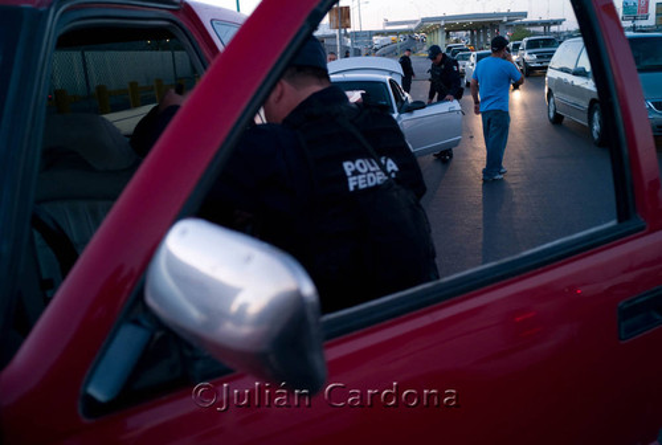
Report the depth value at the police officer @ (329, 188). Report lengths in metres. 2.9
Is the beige seat @ (76, 188) less than 8.3 m away from where the picture was taken? Yes or no? yes
Which is closer to where the photo was taken from, the spot at (48, 338) or the spot at (599, 4)? spot at (48, 338)
Is the spot at (3, 205) farther from the camera than the spot at (336, 231)? Yes or no? no
how far is it the beige seat @ (76, 188) to the police officer @ (329, 188)
Report lengths in metres. 1.3
